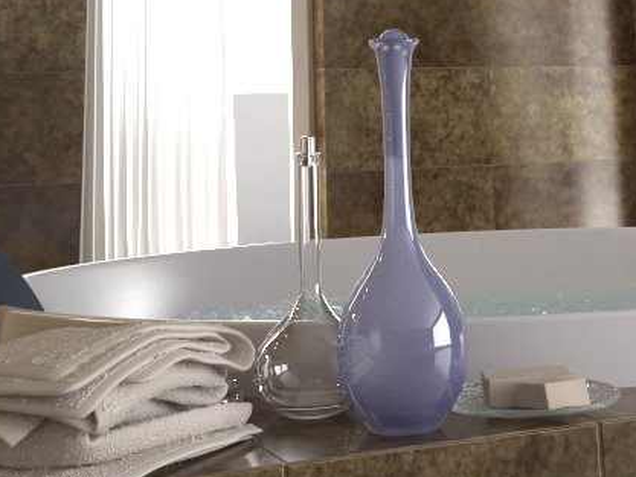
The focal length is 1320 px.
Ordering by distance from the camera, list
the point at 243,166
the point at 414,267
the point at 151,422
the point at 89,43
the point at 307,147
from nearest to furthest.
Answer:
1. the point at 151,422
2. the point at 414,267
3. the point at 307,147
4. the point at 89,43
5. the point at 243,166

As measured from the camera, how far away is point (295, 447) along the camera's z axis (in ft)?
4.54

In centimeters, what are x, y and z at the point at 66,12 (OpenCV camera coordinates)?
(-83, -73, 438)

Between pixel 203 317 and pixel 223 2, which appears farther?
pixel 223 2

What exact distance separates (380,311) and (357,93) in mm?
3367

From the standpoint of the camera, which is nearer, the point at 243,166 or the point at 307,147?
the point at 307,147

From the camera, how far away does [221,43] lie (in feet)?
14.7

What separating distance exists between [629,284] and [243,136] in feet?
14.1

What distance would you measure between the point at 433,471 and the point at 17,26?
330 cm

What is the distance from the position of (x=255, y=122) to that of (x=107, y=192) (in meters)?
2.88

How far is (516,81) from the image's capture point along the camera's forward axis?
16.0ft

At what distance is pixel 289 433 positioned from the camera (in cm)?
145

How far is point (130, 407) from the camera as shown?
48.9 inches

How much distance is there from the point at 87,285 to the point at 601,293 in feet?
3.68

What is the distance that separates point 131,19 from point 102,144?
415mm

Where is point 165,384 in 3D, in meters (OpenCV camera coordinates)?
(-0.14, 0.13, 1.30)

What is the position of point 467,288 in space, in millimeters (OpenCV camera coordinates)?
(358, 118, 3244)

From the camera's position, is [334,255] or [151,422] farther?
[334,255]

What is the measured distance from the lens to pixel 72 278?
277cm

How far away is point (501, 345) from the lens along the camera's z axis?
1596 mm

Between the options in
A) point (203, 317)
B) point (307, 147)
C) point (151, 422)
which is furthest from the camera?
point (203, 317)

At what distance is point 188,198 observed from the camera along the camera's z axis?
449 centimetres

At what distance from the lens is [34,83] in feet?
14.3
